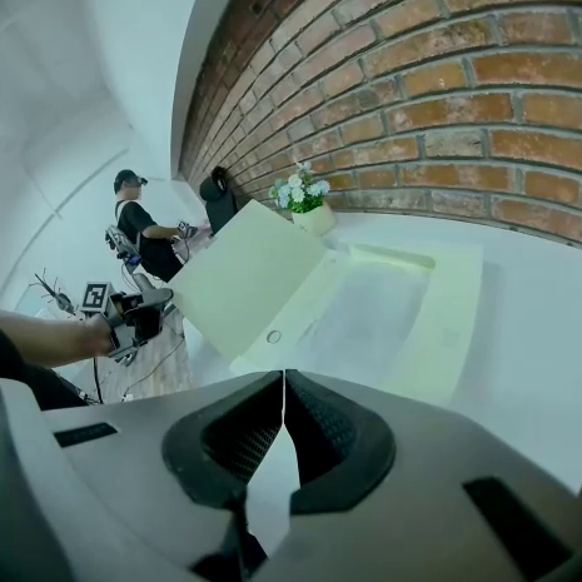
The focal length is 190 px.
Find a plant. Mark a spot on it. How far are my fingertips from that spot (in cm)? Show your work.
Where the fingertips would meet: at (271, 369), depth ~ 10.7 cm
Plant: at (298, 193), depth ~ 44.1 cm
Ahead = object depth - fingertip depth = 44.1 - 10.7 = 33.4 cm
Right of the fingertips ~ 4.4 cm
Down from the fingertips ~ -26.7 cm
Distance = sqrt(ahead**2 + right**2 + down**2) = sqrt(33.4**2 + 4.4**2 + (-26.7)**2) = 43.0 cm
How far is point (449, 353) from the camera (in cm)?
13.6
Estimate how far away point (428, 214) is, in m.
0.361
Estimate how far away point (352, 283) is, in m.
0.346
